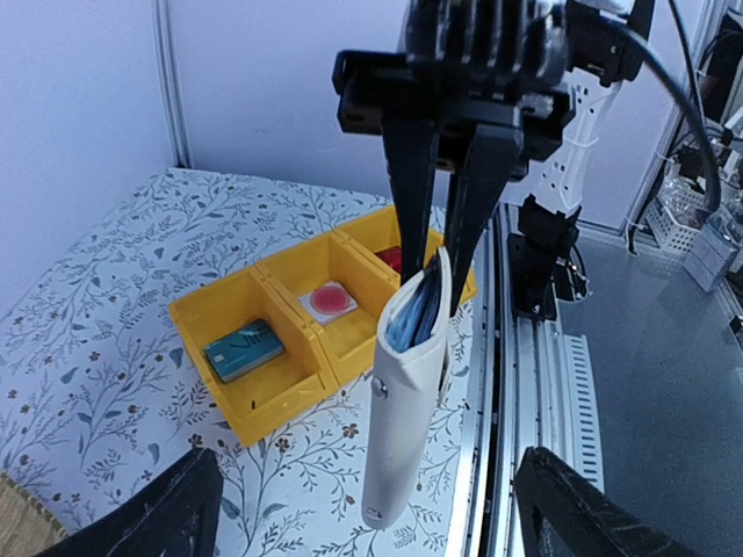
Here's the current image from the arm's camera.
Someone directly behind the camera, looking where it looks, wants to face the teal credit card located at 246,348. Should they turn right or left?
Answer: left
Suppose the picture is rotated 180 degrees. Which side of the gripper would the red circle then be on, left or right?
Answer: right
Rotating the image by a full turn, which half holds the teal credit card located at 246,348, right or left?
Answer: left
